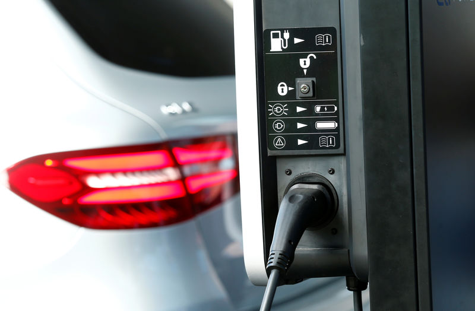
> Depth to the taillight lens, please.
2.06 m.
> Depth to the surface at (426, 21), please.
1.35 m.
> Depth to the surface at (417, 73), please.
1.34 m.
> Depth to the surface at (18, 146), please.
2.07 m.
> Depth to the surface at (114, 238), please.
2.06 m.
